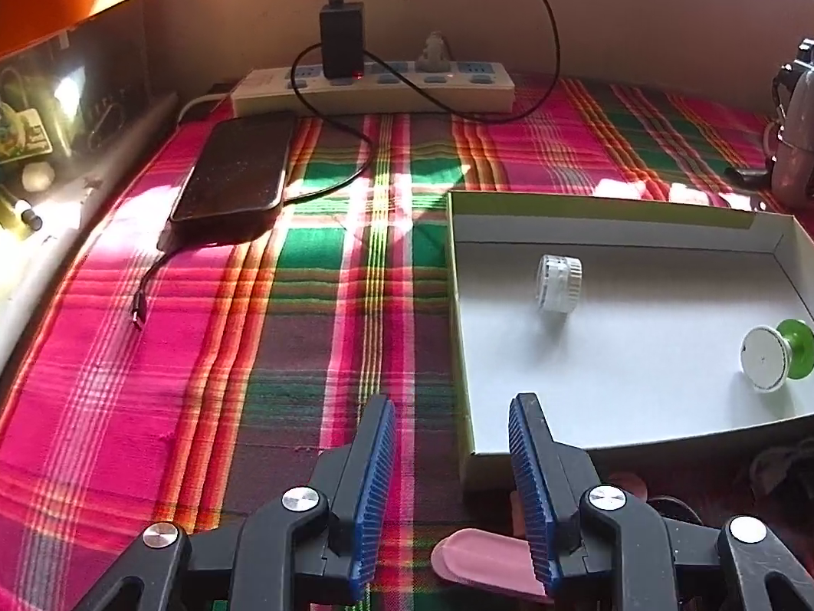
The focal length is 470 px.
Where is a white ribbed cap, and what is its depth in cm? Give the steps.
Position in the image: (558, 283)
Edge pixels: (556, 315), (561, 256)
Size in the image = sqrt((561 - 556)^2 + (315 - 256)^2) = 59 px
True size: about 2.9 cm
Distance = focal length * true size / size in the image = 470 * 2.9 / 59 = 23.1 cm
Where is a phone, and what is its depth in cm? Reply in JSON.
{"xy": [236, 174], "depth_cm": 29.4}
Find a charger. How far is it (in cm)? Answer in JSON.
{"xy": [342, 38], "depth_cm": 36.4}
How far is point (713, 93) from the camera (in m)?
0.51
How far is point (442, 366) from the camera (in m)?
0.21
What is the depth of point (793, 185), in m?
0.32
